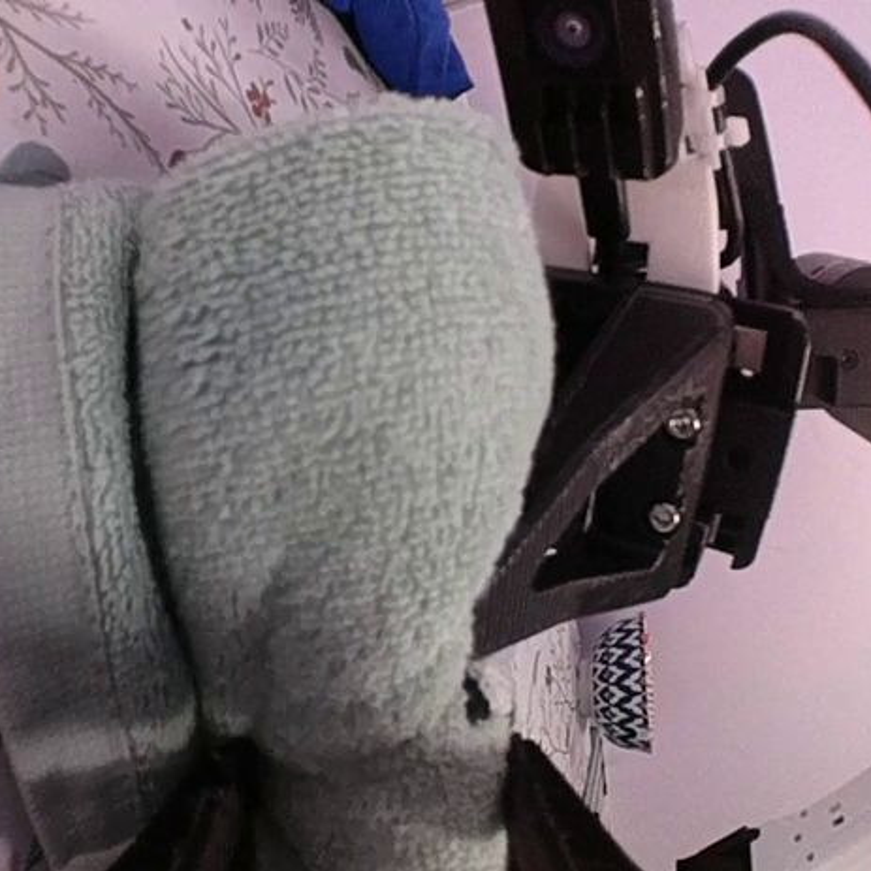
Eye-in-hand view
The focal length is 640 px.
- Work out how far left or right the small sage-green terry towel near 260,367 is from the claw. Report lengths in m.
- 0.012 m left
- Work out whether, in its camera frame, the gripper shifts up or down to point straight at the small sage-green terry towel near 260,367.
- up
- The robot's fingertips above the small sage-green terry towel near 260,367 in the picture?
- no
